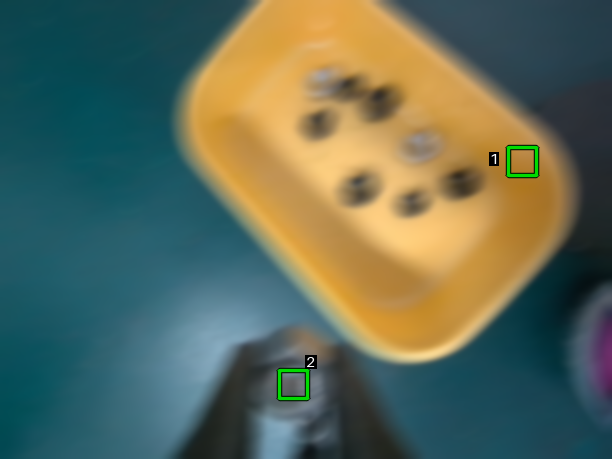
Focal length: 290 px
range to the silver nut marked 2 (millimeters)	87
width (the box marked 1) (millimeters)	164
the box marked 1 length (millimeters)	243
